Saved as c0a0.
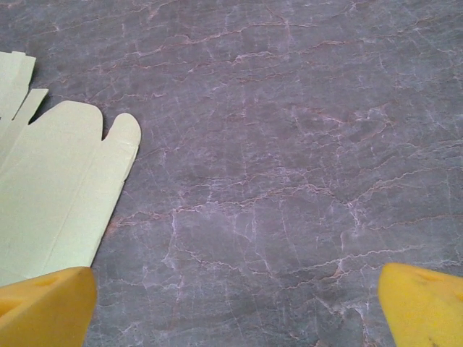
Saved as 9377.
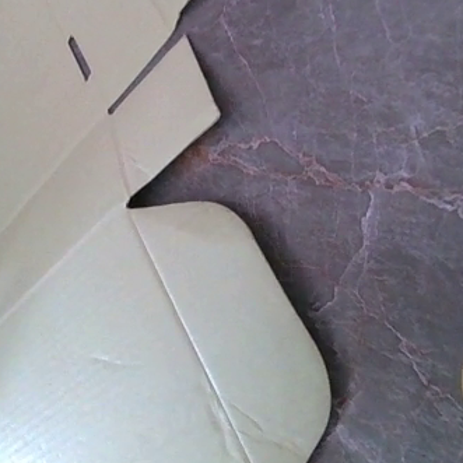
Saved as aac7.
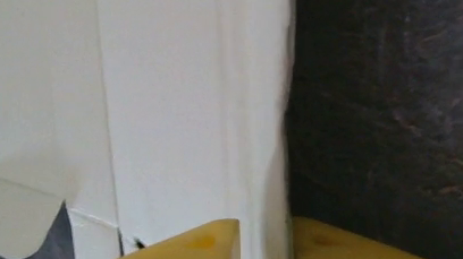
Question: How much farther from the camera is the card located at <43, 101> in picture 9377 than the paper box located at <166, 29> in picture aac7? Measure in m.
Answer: 0.099

